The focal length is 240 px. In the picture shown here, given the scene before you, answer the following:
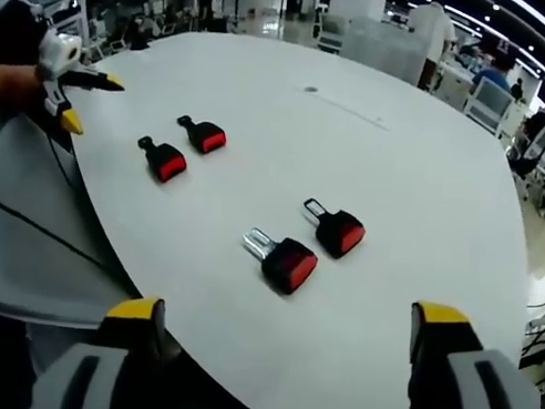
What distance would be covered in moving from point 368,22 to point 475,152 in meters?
0.905

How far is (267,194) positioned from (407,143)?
1.198 feet

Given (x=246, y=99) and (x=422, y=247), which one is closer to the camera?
(x=422, y=247)

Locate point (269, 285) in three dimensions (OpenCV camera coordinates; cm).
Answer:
(-0.3, 8.8, 24.6)

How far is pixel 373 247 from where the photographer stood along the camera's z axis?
0.931 ft

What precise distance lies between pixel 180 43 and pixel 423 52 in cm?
137.9

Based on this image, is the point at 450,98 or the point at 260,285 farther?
the point at 450,98

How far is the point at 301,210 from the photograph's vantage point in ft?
1.043

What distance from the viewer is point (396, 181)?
373 millimetres

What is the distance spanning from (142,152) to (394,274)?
17.99 inches

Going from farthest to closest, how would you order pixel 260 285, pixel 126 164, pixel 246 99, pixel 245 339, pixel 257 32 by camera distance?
pixel 257 32
pixel 246 99
pixel 126 164
pixel 260 285
pixel 245 339

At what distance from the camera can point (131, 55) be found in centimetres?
102.1

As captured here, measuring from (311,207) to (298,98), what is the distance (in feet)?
1.212

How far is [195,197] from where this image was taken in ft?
1.050

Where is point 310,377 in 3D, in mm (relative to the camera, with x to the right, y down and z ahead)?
(36, 168, 181)

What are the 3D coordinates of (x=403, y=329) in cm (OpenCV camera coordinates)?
(15.0, 14.5, 21.1)

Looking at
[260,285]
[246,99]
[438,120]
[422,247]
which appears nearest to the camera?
[260,285]

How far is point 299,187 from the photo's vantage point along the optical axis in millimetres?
345

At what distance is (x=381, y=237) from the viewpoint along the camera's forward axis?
294 mm

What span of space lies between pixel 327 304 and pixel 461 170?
48.2 cm

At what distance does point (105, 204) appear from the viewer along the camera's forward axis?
30.0cm

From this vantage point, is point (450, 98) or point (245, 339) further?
point (450, 98)

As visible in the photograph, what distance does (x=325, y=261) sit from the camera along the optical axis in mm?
269
